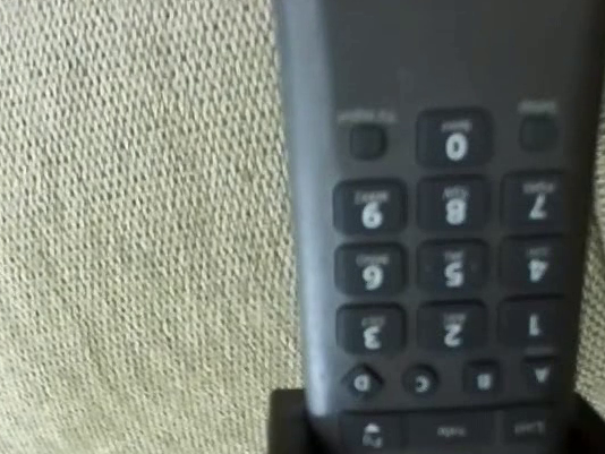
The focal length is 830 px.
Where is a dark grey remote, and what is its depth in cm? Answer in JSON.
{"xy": [441, 66], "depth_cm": 11.9}
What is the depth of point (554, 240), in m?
0.128
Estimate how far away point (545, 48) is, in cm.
11.8
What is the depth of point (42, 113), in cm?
26.7
